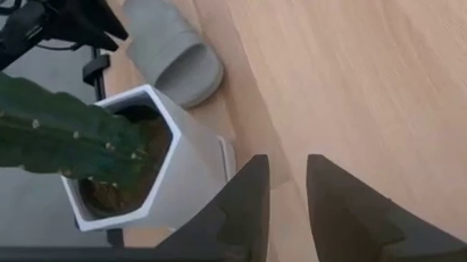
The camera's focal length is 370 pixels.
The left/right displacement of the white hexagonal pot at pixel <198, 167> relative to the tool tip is 6.6 centimeters left.
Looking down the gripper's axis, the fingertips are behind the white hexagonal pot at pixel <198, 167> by 20.9 centimeters.
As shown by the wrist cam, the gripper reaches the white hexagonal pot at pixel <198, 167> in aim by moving down.
